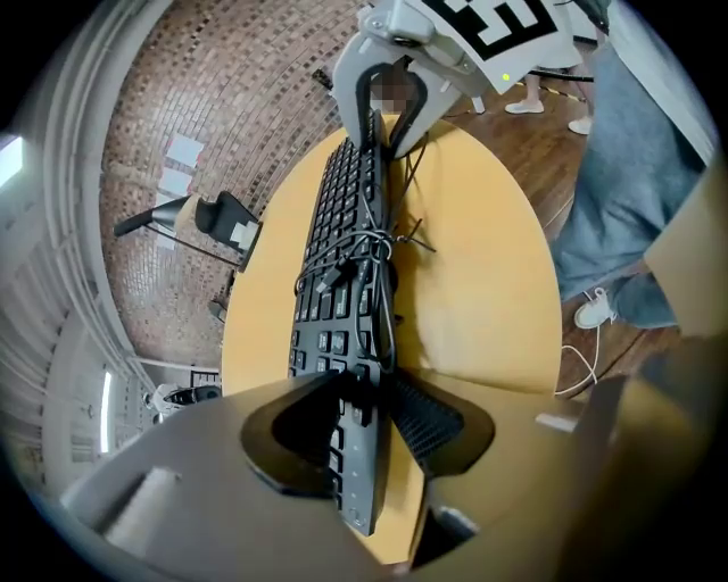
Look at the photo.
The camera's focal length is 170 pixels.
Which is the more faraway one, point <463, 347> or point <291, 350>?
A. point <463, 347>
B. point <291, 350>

B.

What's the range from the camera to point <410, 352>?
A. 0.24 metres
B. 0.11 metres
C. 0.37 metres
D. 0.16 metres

B.

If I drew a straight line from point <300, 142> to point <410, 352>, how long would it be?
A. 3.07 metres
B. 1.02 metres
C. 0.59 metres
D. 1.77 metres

D.

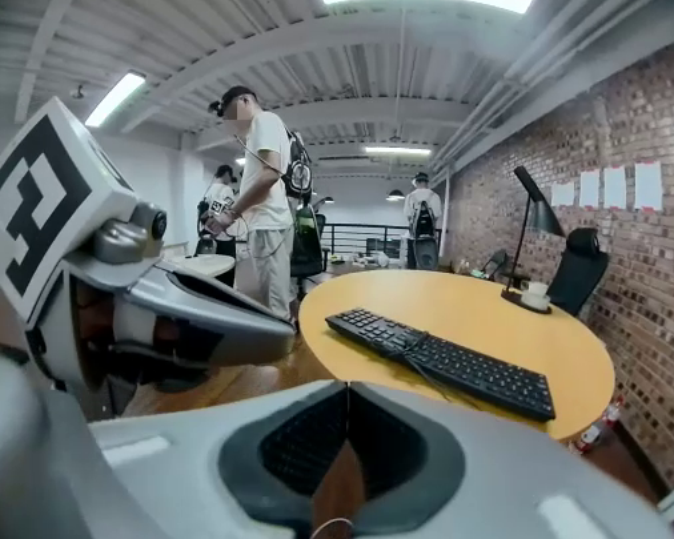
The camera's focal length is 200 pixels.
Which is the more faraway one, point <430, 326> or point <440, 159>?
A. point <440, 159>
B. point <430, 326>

A.

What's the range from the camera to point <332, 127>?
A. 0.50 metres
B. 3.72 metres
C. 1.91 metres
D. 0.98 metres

B.

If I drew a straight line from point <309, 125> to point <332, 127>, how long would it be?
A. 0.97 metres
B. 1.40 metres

A.

